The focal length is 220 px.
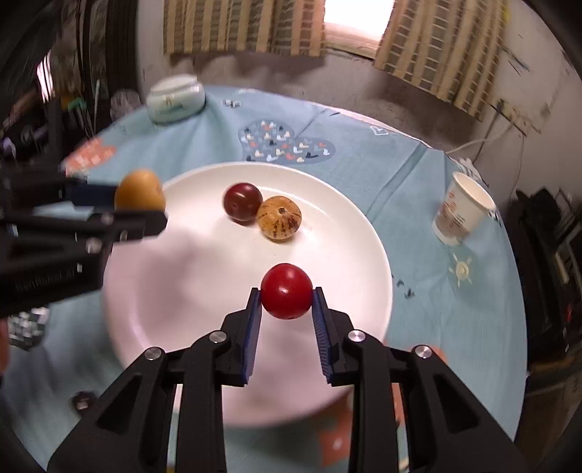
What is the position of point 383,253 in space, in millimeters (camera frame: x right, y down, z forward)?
(88, 14, 192)

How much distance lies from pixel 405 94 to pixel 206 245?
3.090 ft

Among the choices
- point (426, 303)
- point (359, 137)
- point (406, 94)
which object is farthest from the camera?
point (406, 94)

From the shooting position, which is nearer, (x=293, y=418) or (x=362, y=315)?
(x=293, y=418)

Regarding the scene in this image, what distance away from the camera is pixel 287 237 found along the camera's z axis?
0.686ft

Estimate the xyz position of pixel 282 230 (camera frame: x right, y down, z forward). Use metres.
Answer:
(-0.005, -0.006, 0.202)

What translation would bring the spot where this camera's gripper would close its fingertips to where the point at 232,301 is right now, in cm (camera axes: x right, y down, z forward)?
(-4.8, 1.8, 5.2)

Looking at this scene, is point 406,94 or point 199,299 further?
point 406,94

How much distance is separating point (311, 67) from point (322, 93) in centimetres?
13.5

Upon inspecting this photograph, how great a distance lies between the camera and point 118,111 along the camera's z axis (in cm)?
77.2

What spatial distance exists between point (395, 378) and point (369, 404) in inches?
0.95

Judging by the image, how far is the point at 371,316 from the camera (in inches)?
6.43

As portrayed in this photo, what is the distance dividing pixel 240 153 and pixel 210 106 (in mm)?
213

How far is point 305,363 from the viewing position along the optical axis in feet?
0.501

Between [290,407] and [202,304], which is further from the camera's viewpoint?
[202,304]

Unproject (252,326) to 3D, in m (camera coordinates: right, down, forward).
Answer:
(-0.015, 0.037, 0.088)

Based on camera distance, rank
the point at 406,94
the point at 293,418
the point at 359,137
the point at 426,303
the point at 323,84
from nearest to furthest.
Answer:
the point at 293,418 < the point at 426,303 < the point at 359,137 < the point at 406,94 < the point at 323,84

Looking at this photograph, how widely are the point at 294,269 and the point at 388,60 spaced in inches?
33.05

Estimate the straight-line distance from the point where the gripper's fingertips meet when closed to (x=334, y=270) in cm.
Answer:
8.8

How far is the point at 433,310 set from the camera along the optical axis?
0.624 feet

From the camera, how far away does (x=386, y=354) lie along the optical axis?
0.204ft

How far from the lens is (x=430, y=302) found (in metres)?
0.196

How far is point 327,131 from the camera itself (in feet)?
1.224

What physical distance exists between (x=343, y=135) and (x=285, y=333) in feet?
1.153

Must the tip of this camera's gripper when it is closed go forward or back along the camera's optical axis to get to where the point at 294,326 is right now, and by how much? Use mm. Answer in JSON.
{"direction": "forward", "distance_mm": 45}

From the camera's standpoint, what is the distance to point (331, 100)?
84.2cm

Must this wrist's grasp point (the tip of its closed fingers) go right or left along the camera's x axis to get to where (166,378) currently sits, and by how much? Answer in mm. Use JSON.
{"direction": "left", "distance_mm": 43}
